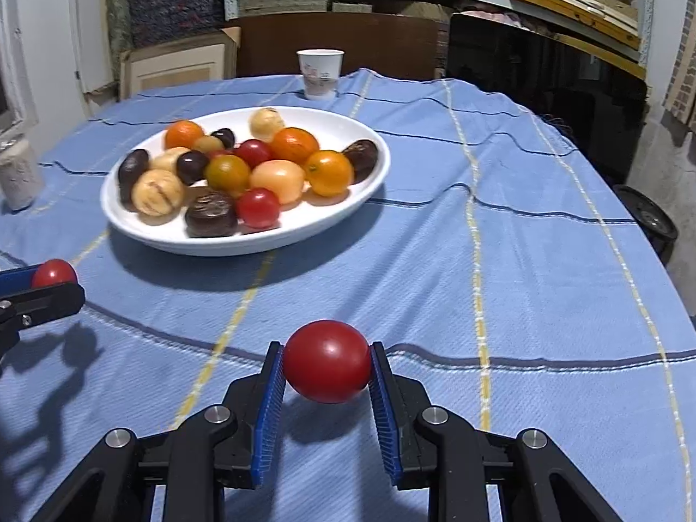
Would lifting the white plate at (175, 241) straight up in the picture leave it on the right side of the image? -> no
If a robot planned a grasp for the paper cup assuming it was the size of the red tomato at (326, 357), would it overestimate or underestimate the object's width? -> underestimate
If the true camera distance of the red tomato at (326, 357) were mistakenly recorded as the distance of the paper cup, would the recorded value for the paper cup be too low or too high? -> too low
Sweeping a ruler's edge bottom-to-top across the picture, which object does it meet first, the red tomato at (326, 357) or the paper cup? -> the red tomato
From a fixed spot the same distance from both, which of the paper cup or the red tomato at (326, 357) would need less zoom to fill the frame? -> the paper cup
